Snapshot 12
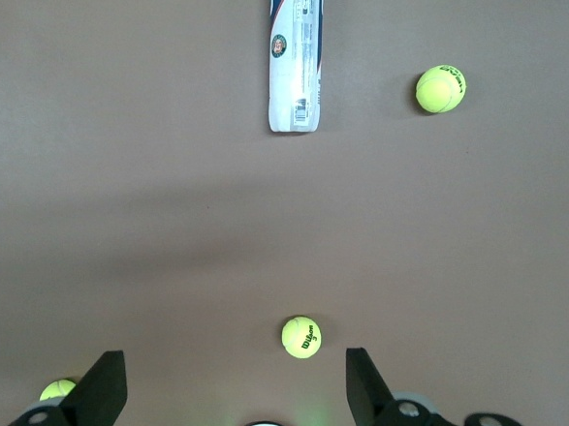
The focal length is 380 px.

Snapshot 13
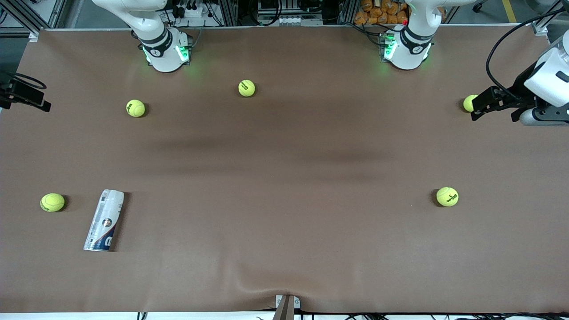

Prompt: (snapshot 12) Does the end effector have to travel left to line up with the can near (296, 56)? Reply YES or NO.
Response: NO

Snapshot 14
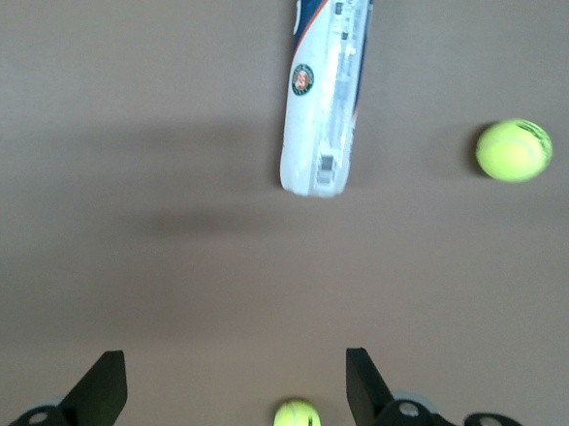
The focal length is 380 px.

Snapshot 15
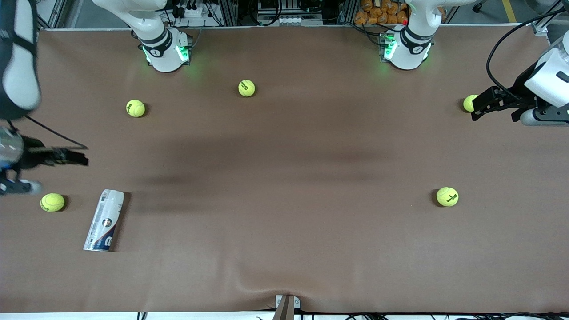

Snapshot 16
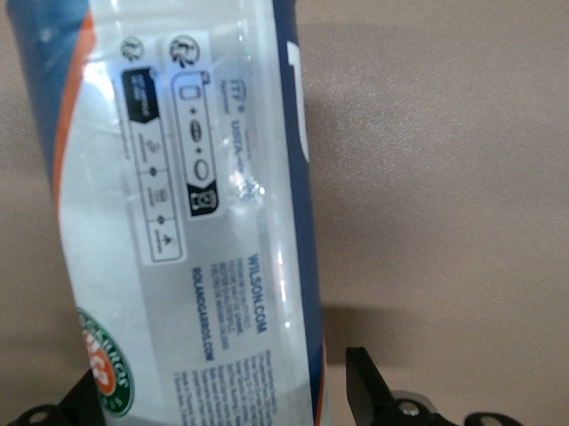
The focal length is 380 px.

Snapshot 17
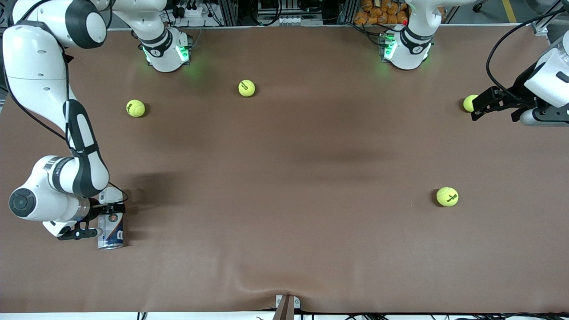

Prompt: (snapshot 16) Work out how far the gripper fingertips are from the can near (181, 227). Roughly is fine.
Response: About 10 centimetres

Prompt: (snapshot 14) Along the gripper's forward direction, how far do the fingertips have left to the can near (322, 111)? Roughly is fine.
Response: About 22 centimetres

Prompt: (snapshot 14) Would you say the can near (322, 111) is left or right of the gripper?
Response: Right

